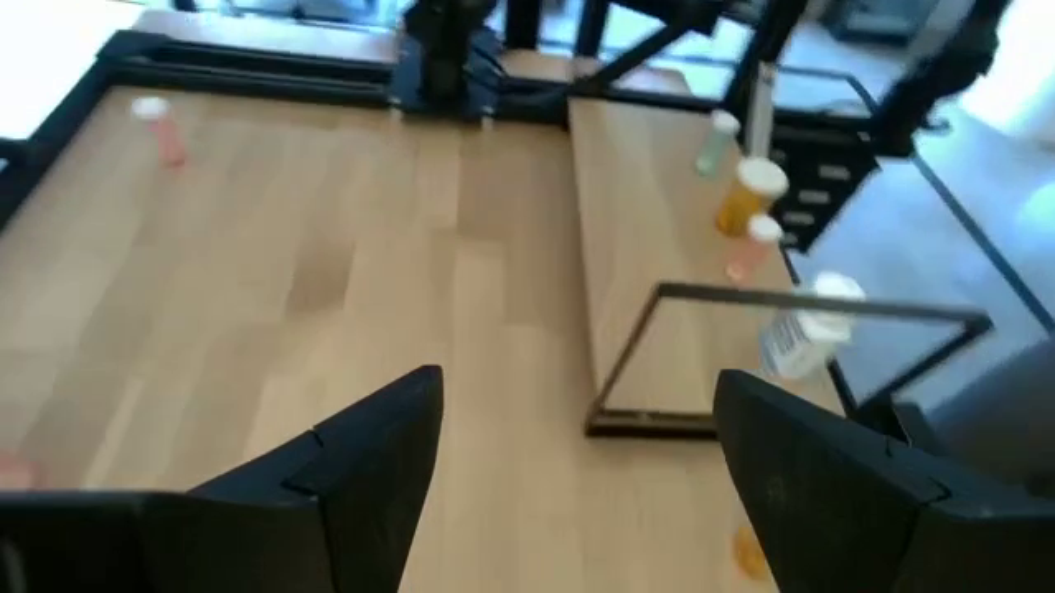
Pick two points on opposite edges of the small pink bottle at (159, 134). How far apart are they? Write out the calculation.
Real size ≈ 6.4 cm
Endpoints: (147, 97), (169, 164)
Size in pixels = √((169 − 147)² + (164 − 97)²) = 71 px
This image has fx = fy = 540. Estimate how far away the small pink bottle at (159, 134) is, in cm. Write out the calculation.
Distance from the camera = focal length × real size / size in pixels = 540 × 6.4 / 71 = 48.7 cm
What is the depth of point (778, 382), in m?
0.419
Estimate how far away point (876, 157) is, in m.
0.741
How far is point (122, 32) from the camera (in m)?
0.618
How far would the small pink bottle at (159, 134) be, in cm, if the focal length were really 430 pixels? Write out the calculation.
Distance from the camera = focal length × real size / size in pixels = 430 × 6.4 / 71 = 38.8 cm
